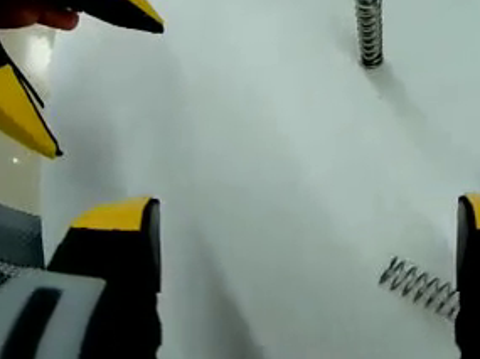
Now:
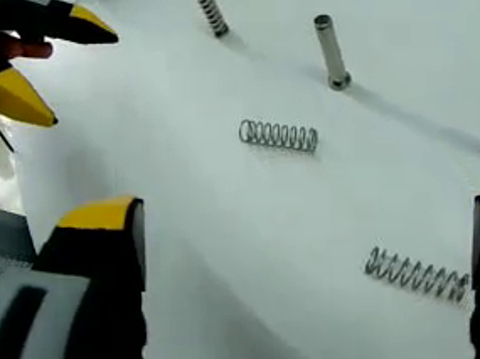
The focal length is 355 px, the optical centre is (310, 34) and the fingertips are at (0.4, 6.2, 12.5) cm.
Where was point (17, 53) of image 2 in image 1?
[33, 18]
